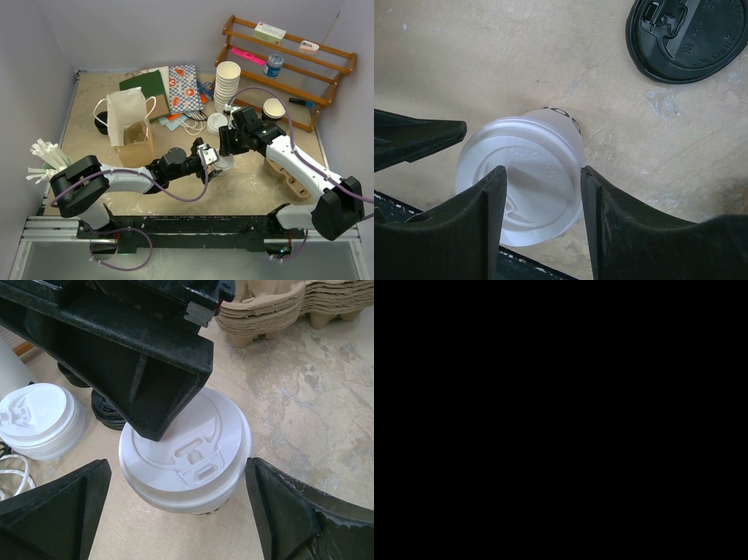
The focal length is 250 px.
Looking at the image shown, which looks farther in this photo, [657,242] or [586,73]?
[586,73]

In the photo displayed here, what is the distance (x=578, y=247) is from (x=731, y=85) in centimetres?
23.5

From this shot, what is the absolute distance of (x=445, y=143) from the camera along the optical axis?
13.0 centimetres

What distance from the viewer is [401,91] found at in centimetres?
28.2

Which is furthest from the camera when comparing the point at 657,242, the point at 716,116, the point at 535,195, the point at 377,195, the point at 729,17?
the point at 377,195

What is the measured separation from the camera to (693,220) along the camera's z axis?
27.4 centimetres

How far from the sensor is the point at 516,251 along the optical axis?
333mm

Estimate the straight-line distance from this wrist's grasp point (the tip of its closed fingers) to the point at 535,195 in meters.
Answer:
0.019

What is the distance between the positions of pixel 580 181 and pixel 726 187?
0.181 m

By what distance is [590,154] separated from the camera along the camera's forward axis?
26.8 cm

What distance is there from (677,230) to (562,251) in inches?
11.94

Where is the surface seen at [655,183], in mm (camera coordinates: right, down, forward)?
(97, 44, 267)

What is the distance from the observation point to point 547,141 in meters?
0.147

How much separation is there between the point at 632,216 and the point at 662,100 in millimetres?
187

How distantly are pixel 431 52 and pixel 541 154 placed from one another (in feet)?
0.648

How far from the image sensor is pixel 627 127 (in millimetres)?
252

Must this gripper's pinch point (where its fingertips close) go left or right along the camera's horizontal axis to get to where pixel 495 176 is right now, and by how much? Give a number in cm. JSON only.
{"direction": "left", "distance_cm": 2.0}

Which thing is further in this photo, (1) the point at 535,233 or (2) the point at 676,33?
(2) the point at 676,33

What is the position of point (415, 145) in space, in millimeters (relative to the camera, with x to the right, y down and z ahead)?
(-71, 3, 120)

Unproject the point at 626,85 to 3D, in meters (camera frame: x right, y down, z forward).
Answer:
(0.060, -0.050, 0.239)

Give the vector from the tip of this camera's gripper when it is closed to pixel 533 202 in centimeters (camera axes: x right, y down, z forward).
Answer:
(-0.7, 2.2, 0.8)

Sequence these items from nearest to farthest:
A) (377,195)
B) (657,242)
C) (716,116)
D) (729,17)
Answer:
(657,242)
(729,17)
(716,116)
(377,195)

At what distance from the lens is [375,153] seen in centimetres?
10.9

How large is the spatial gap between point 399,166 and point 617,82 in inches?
11.44

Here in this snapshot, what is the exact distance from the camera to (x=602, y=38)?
0.751ft

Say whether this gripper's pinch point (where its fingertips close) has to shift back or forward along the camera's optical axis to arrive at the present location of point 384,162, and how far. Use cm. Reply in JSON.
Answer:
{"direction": "back", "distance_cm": 3.7}
